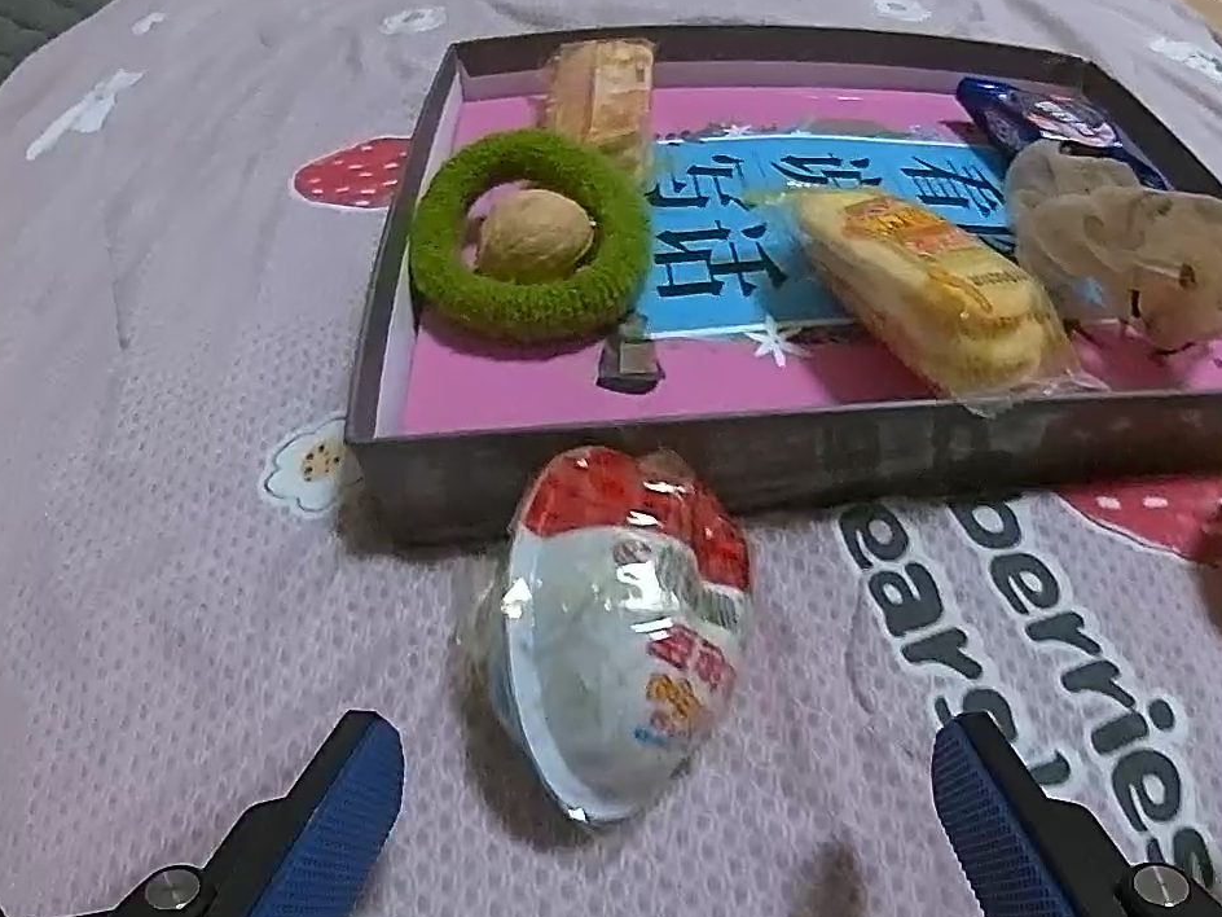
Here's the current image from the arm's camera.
[request] Does dragging the bed cover at x=42, y=553 rightward take it away from the middle of the image?
(A) yes
(B) no
[reply] B
[request] Sliding the camera sideways to centre the shallow box at x=818, y=463, which way should it move, left or right?
(A) right
(B) left
[reply] A
